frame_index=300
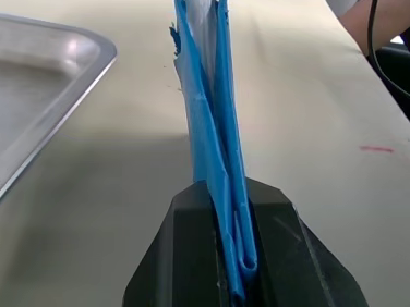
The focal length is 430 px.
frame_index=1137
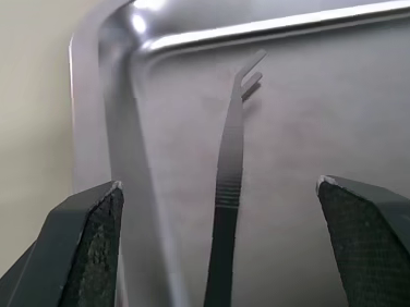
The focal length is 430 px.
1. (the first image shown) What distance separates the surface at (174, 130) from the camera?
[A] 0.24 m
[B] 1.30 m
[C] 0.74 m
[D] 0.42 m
A
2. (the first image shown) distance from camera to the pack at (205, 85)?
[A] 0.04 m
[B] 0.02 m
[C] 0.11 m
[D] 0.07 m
C
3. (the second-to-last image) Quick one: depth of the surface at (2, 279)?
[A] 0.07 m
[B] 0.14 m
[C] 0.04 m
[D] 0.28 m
B
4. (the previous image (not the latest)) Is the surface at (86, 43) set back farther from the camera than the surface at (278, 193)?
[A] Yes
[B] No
A
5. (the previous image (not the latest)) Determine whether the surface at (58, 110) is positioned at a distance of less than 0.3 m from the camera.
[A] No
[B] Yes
B
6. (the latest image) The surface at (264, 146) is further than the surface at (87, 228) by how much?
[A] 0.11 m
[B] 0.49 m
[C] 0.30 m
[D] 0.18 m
A
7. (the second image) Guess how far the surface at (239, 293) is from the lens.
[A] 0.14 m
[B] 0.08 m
A
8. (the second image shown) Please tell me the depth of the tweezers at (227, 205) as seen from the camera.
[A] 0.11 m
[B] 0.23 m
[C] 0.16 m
C
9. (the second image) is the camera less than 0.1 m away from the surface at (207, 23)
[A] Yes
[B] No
B
